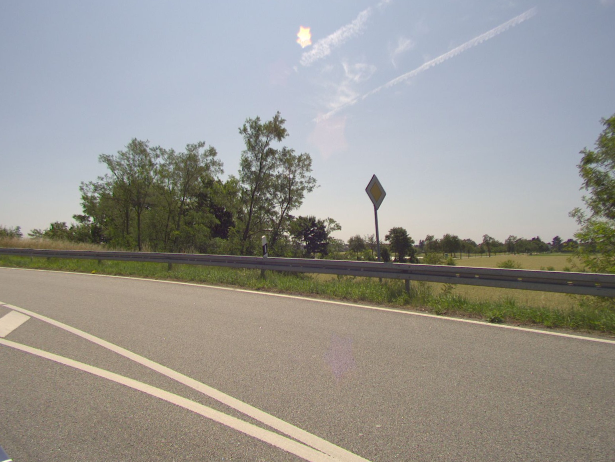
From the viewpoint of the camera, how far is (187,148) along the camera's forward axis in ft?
66.3

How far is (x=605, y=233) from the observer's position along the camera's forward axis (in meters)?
11.4

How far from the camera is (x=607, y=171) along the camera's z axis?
13075 mm

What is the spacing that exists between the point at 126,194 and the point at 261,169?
10.2 m

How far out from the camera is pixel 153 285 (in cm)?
1067

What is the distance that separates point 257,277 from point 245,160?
33.4 feet

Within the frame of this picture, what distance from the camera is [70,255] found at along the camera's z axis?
1543 cm

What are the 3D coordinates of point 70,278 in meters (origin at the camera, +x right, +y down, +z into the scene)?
(-7.78, 1.51, 12.67)

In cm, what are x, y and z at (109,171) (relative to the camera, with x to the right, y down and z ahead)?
(-1164, -339, 2281)

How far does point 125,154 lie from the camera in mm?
25890

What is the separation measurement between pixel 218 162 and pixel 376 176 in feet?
46.4

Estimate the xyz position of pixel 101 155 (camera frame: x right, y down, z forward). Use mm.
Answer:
(-11963, -4233, 22441)

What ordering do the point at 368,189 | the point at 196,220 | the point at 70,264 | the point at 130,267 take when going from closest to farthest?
the point at 368,189 → the point at 130,267 → the point at 70,264 → the point at 196,220

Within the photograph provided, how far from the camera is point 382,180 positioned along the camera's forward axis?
8919 mm

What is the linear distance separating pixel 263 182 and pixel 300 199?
3899 millimetres

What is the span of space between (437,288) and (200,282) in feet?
20.6

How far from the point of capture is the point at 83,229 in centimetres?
4334

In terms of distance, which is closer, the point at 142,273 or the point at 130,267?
the point at 142,273

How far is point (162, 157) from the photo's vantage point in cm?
2406

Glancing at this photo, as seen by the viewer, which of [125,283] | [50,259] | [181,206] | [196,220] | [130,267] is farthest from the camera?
[181,206]

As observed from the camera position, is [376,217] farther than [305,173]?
No

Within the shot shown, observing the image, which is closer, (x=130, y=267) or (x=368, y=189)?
(x=368, y=189)

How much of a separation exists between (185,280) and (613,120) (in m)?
13.1
